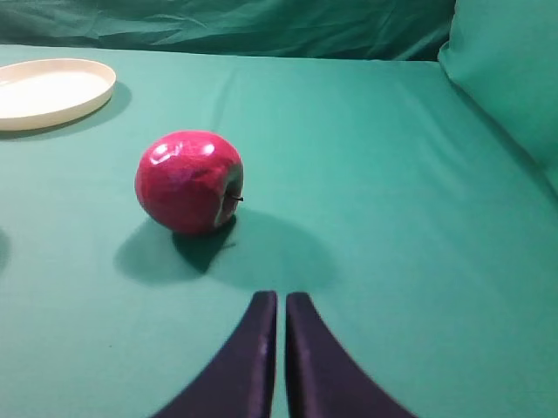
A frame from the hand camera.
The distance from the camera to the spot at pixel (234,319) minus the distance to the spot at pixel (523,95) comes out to -14.1 centimeters.
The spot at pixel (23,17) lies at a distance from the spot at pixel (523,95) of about 75.3 centimeters.
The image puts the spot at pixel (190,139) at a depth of 32.3 centimeters.
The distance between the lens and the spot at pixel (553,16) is 38.3 centimeters.
